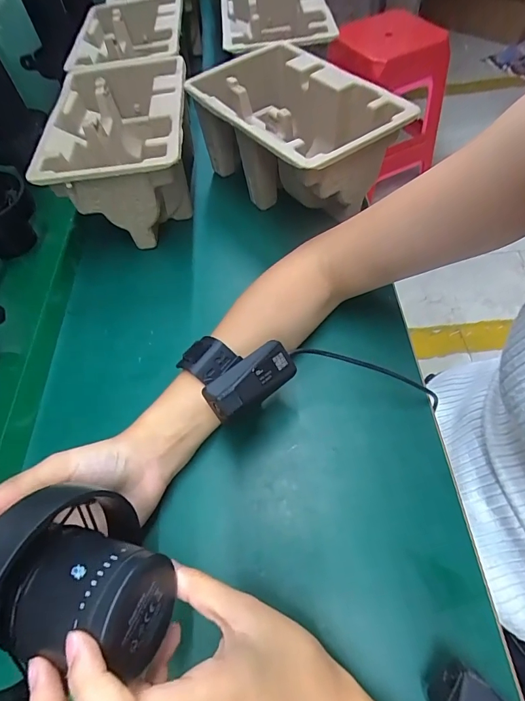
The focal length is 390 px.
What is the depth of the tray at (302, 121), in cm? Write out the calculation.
Edge pixels: (185, 82), (378, 175)
Actual span ≈ 25.0 cm
Span in pixels = √((378 − 185)² + (175 − 82)²) = 214 px
Depth = focal length × actual span / span in pixels = 390 × 25.0 / 214 = 45.6 cm
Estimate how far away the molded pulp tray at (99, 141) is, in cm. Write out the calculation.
Edge pixels: (138, 58), (140, 249)
Actual span ≈ 22.7 cm
Span in pixels = √((140 − 138)² + (249 − 58)²) = 191 px
Depth = focal length × actual span / span in pixels = 390 × 22.7 / 191 = 46.4 cm
